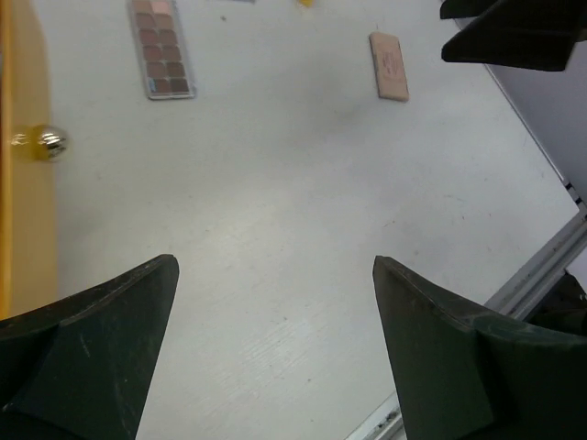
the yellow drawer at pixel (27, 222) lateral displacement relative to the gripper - left by 12.8 cm
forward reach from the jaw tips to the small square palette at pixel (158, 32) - 34.9 cm
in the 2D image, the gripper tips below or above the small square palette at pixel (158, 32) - below
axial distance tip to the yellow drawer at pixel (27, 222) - 3.4 cm
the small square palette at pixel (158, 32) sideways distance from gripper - left by 14.6 cm
